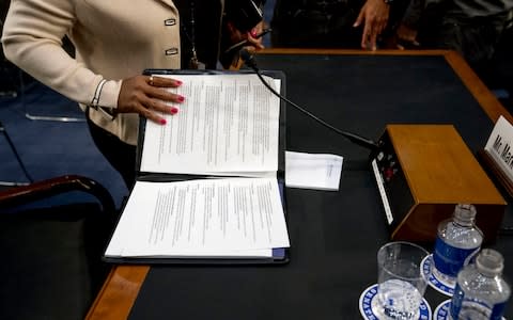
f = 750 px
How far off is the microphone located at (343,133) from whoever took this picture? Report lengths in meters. 1.46
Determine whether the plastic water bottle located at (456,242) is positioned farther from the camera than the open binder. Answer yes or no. No.
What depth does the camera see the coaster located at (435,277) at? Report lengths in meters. 1.17
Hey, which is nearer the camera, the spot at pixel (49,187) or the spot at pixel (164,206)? spot at pixel (164,206)
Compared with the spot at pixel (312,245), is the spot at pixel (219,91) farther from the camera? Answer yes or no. Yes.
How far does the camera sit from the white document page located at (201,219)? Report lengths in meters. 1.28
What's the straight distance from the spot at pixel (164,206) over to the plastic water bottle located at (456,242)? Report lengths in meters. 0.50
